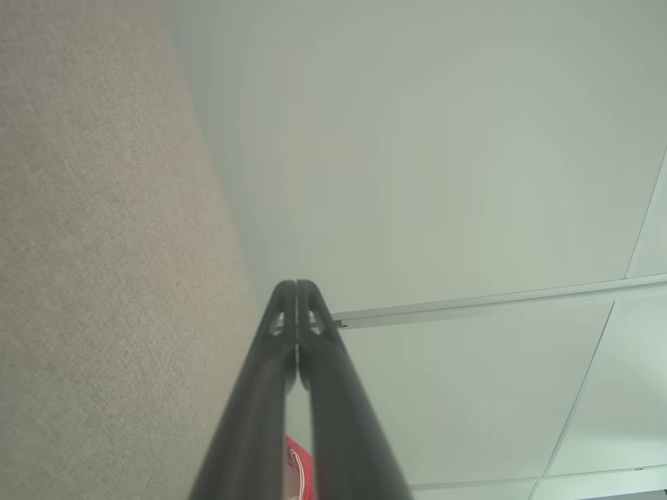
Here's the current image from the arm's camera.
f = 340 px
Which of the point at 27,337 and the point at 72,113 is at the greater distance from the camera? point at 72,113
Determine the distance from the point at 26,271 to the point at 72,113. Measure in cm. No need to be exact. 9
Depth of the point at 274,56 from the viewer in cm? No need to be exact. 53
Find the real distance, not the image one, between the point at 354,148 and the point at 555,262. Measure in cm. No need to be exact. 48
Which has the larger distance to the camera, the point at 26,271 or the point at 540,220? point at 540,220
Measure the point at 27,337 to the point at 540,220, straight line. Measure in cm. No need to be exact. 77
